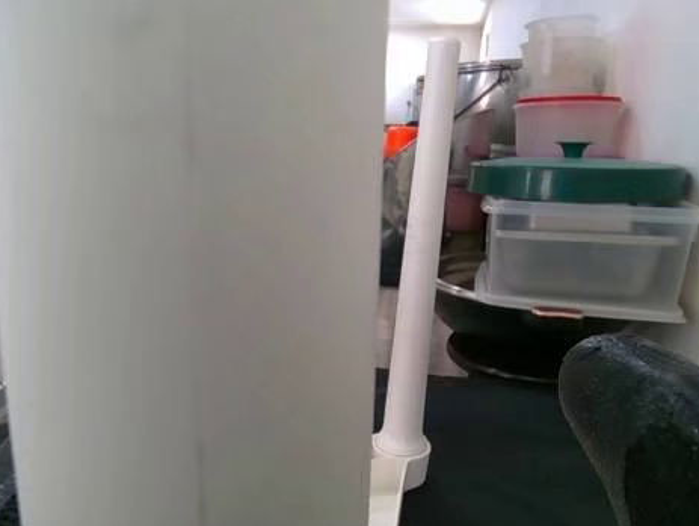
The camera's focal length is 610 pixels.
Could you estimate how far the leg at pixel (x=187, y=304) is from the camera, in cm? Roughly is fine.

5 centimetres.

Which lies at a shorter distance from the camera: the spot at (x=657, y=244) or the spot at (x=141, y=133)?

The spot at (x=141, y=133).

what depth is the spot at (x=622, y=109) at
I need it in cm. Roughly is fine.

120 centimetres.

camera to the spot at (x=696, y=437) distance pls
I need it in cm. Roughly is fine.

7 centimetres.

Compute the depth of the spot at (x=601, y=405) in camera coordinates. I need it in cm. Roughly is fine.

9 centimetres.

